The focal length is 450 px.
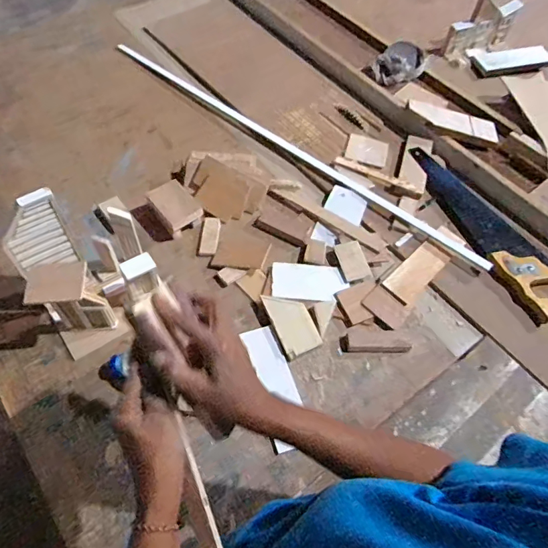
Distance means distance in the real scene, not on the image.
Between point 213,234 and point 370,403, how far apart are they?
377 mm

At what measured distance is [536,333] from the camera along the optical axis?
71.3cm

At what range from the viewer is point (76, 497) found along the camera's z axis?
0.563 metres

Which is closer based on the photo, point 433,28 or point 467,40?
point 467,40

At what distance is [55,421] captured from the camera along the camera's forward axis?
610 mm

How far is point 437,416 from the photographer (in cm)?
143.5

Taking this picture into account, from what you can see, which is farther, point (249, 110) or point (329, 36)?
point (329, 36)

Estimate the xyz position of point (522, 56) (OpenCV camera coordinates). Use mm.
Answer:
(604, -527, 1095)

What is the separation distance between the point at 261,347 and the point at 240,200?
0.911ft

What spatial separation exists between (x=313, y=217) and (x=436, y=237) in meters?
0.211

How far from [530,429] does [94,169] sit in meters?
1.484

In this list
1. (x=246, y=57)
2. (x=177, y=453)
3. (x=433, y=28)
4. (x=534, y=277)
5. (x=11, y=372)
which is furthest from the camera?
(x=433, y=28)

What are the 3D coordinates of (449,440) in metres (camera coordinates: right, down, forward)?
(0.551, 0.522, 1.414)

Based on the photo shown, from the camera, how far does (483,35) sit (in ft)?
3.543

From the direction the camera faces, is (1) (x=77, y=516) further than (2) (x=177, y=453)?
Yes

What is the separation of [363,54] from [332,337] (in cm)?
71.7

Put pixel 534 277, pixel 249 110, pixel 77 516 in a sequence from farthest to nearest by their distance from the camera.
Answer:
pixel 249 110
pixel 534 277
pixel 77 516

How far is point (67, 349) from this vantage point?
0.656 metres

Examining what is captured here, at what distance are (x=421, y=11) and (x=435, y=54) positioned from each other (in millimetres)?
300

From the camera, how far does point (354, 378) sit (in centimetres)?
65.8

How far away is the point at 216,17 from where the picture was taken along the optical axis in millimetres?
1132

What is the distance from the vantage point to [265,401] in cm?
41.3

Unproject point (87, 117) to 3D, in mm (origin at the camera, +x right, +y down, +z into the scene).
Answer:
(-385, -323, 933)
